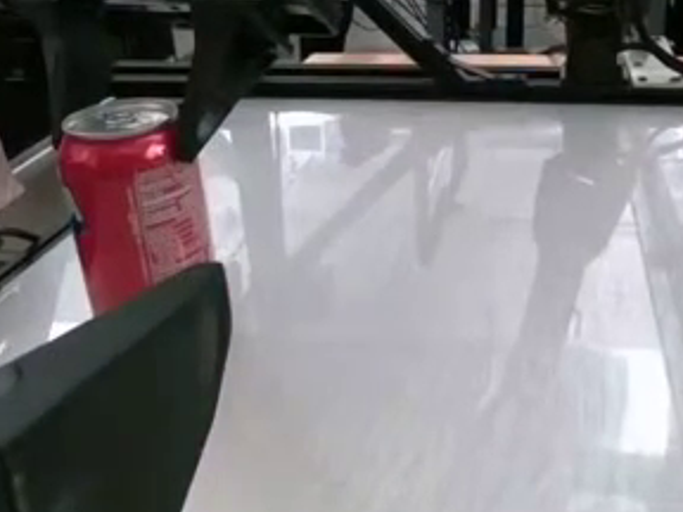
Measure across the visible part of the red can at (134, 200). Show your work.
True span: about 5.6 cm
Opposite edges: (80, 213), (202, 185)
Span in the image = sqrt((202 - 80)^2 + (213 - 185)^2) = 125 px
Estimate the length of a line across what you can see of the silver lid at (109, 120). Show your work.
True span: about 5.3 cm
Opposite edges: (62, 127), (177, 111)
Span in the image = sqrt((177 - 62)^2 + (127 - 111)^2) = 116 px
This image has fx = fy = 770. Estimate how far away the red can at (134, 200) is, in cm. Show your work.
Depth = focal length * true span / span in the image = 770 * 5.6 / 125 = 34.5 cm
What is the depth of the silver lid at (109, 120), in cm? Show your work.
Depth = focal length * true span / span in the image = 770 * 5.3 / 116 = 35.2 cm
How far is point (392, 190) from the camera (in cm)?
58.0
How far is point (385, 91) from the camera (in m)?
0.79
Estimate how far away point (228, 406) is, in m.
0.36
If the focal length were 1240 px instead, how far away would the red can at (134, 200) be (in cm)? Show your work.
Depth = focal length * true span / span in the image = 1240 * 5.6 / 125 = 55.6 cm
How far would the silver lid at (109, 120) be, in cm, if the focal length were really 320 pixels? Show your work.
Depth = focal length * true span / span in the image = 320 * 5.3 / 116 = 14.6 cm
